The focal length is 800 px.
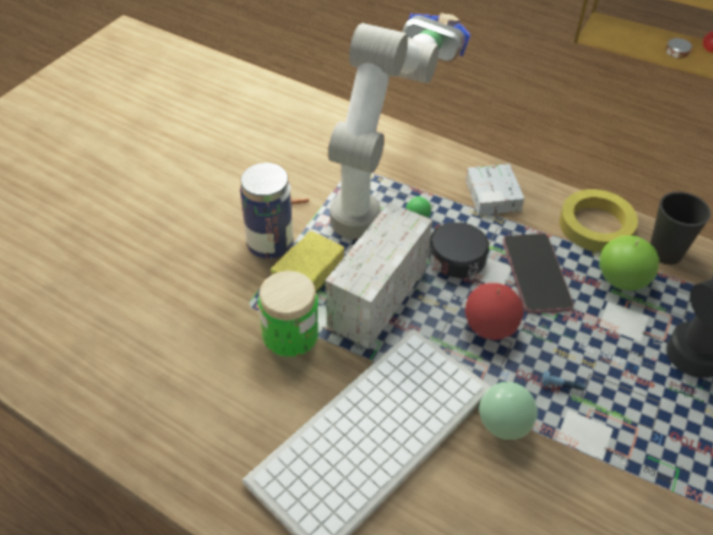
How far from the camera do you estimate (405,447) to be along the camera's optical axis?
95.7 cm

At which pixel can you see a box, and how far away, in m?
(495,190), 1.228 m

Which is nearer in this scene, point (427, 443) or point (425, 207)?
point (427, 443)

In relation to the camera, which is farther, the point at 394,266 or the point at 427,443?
the point at 394,266

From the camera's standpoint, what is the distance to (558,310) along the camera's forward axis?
3.630 ft

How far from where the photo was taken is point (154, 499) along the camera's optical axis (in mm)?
924

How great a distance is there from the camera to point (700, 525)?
0.92m

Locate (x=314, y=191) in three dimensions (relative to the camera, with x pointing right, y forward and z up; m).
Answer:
(-0.067, 1.260, 0.120)

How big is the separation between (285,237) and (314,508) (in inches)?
15.46

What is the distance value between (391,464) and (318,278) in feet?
0.93

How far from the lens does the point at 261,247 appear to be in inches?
44.96

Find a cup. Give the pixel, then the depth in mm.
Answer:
(674, 233), 1116 mm

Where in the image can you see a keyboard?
(365,443)

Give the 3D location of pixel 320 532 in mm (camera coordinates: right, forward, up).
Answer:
(-40, 887, -288)

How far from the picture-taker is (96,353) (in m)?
1.05

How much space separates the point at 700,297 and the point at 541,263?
0.24 meters

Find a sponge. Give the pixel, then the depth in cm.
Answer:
(311, 259), 111.8 cm

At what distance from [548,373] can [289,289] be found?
1.119 feet

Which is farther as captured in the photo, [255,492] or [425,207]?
[425,207]

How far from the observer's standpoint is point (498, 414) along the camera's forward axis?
0.94 m

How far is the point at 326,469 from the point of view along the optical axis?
93.5 centimetres
